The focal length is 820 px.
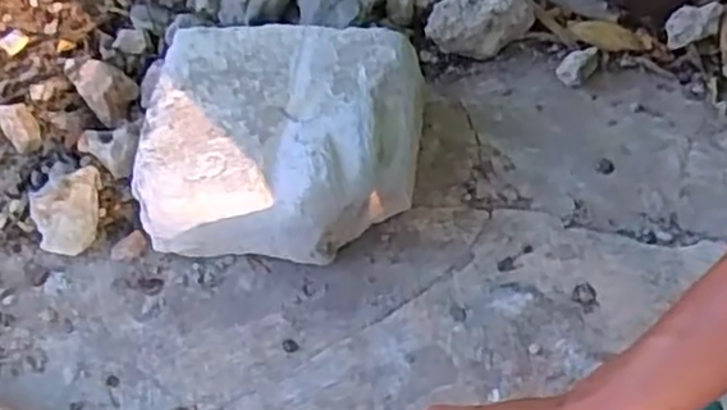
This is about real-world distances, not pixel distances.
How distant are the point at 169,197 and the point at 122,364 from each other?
0.484 ft

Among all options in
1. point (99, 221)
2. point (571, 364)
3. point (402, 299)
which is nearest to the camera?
point (571, 364)

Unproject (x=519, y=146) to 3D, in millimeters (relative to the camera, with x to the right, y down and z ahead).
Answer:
(143, -54, 757)

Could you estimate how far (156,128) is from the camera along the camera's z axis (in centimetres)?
70.0

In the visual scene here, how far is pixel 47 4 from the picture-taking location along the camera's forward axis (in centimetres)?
93.8

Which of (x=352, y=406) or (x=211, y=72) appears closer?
(x=352, y=406)

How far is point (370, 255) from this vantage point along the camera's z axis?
715mm

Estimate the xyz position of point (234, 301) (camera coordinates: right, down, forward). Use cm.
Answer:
(-11.0, 8.3, 70.7)

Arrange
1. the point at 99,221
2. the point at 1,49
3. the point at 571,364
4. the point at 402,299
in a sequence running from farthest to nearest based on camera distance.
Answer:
the point at 1,49
the point at 99,221
the point at 402,299
the point at 571,364

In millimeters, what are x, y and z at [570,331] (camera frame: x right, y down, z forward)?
(159, 97, 634)

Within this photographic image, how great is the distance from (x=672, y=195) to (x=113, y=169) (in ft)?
1.68

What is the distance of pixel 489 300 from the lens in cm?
66.3

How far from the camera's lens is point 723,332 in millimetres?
385

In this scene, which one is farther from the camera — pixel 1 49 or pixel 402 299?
pixel 1 49

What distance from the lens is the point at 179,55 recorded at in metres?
0.74

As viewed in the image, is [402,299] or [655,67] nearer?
[402,299]

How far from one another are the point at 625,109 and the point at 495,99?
4.78 inches

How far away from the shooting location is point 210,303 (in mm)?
708

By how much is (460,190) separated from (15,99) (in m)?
0.48

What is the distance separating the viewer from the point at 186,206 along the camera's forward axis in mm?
666

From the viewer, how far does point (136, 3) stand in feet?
3.00

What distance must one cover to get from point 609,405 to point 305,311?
33.5 centimetres

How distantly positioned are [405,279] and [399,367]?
0.08 meters
